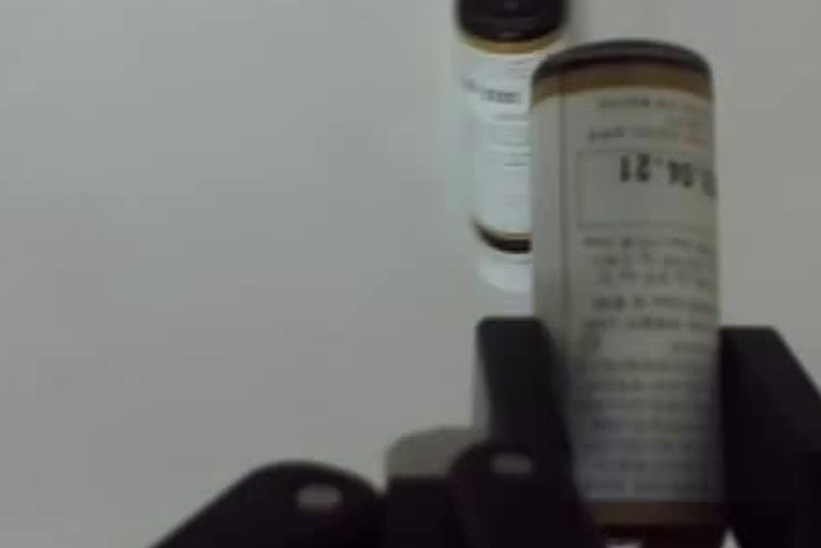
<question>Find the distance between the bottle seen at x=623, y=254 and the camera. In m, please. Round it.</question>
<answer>Approximately 0.16 m</answer>
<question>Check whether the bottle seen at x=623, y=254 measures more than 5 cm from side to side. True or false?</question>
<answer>False</answer>
